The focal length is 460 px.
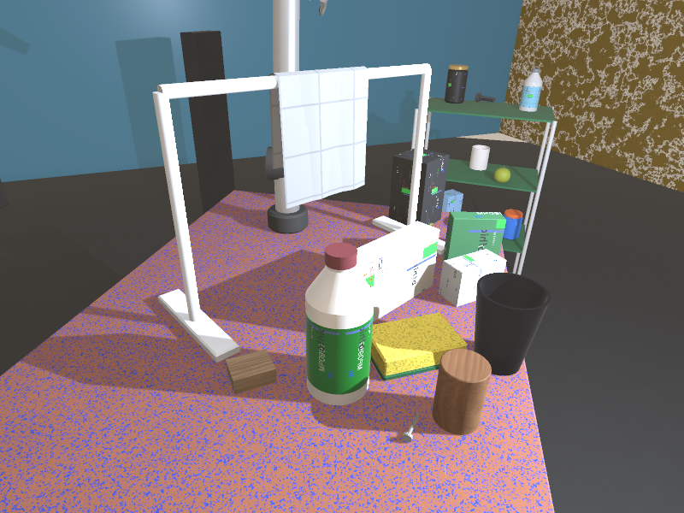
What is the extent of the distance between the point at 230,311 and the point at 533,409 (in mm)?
379

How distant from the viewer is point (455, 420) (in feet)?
1.413

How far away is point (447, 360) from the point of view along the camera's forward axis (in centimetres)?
43.1

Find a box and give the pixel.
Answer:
(467, 275)

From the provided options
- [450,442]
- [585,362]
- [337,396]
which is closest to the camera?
[450,442]

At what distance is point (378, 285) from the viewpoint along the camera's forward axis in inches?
22.53

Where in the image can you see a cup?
[504,323]

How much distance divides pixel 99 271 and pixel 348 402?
2.177 metres

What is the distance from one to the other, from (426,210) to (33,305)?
192.7 centimetres

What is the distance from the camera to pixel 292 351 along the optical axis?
21.28 inches

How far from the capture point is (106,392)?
478mm

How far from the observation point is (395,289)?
0.605 metres

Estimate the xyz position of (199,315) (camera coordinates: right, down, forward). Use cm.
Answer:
(-17.6, 7.2, 56.9)

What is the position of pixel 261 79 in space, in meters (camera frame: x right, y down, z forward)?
(-0.089, -0.195, 0.509)

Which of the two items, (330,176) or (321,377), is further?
(330,176)

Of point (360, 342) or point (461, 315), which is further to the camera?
point (461, 315)

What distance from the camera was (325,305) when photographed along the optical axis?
1.375 feet

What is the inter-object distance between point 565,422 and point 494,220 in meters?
1.140

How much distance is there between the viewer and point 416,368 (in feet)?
1.662

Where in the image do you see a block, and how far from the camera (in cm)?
(250, 371), 48.3 cm

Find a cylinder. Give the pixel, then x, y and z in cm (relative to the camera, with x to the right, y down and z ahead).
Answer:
(461,391), at (10.7, 12.1, 41.3)
